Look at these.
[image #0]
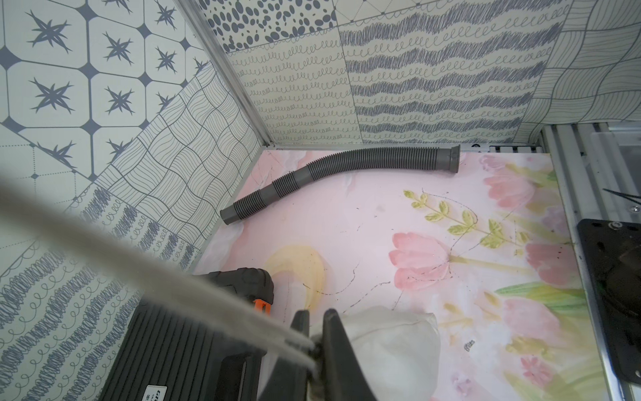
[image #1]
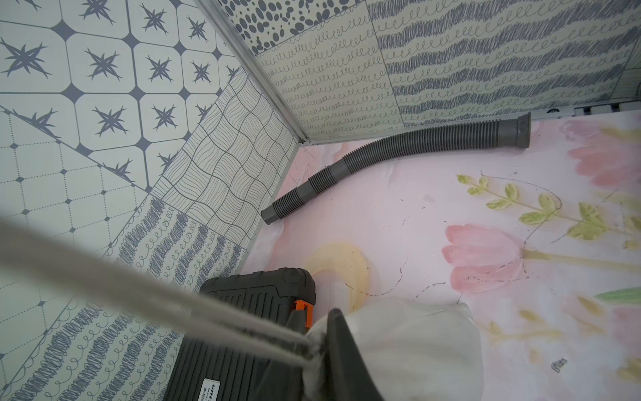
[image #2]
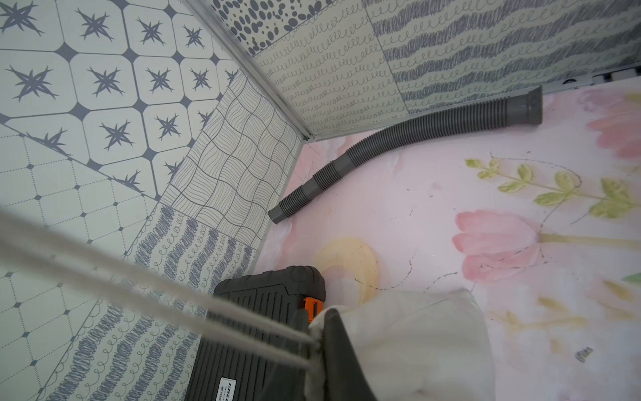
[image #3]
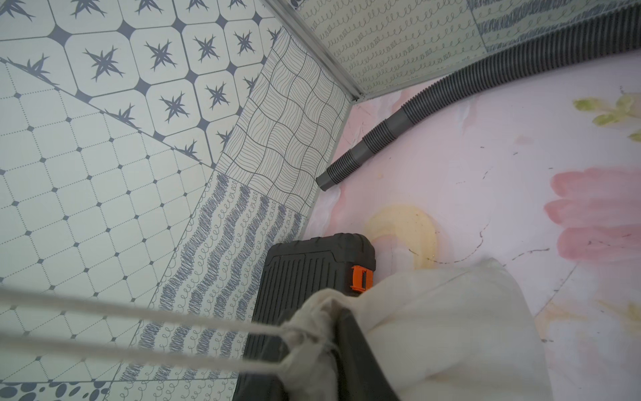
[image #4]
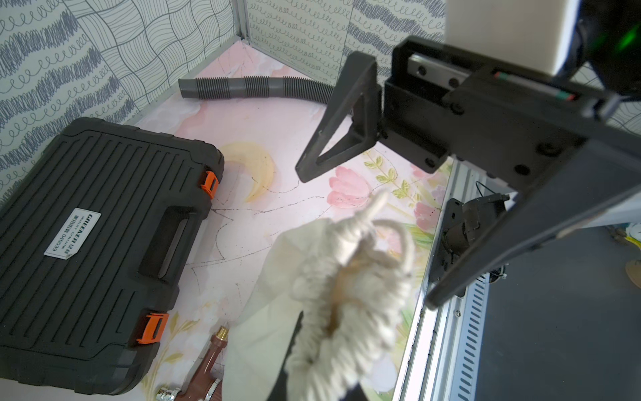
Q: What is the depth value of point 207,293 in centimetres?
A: 39.4
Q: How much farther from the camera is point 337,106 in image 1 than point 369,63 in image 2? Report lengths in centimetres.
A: 12.9
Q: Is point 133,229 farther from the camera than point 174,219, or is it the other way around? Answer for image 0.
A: point 174,219
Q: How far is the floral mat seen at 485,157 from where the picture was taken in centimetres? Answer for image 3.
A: 34.6
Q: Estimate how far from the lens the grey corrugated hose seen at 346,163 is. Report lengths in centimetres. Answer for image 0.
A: 55.2
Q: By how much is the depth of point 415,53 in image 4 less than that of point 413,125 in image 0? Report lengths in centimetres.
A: 43.8
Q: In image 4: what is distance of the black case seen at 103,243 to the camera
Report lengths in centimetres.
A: 33.5
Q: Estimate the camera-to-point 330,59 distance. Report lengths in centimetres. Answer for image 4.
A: 66.6
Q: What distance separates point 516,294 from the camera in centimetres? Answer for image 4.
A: 46.2
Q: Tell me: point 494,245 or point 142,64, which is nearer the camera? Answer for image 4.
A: point 494,245
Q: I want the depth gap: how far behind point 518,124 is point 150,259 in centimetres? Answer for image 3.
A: 10.6
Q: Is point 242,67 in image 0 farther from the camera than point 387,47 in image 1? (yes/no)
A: yes
